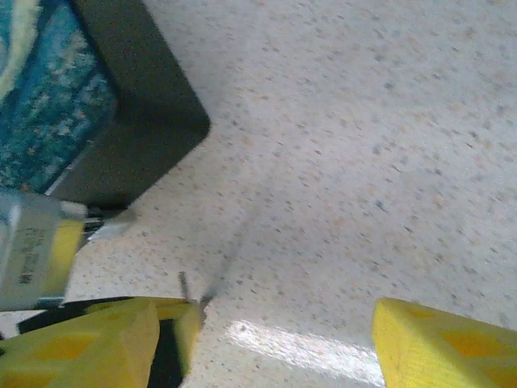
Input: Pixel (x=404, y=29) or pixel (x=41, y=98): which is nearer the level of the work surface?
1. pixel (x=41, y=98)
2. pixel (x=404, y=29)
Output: 2. pixel (x=404, y=29)
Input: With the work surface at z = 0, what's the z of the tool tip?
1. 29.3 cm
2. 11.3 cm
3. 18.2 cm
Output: 2. 11.3 cm
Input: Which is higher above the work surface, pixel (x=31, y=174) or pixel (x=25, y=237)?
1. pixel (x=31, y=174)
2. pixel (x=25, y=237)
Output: 2. pixel (x=25, y=237)
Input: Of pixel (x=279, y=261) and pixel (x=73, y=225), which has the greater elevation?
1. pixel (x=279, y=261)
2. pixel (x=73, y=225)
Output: 2. pixel (x=73, y=225)
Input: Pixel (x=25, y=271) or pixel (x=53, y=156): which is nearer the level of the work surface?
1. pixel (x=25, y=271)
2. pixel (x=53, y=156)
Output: 2. pixel (x=53, y=156)
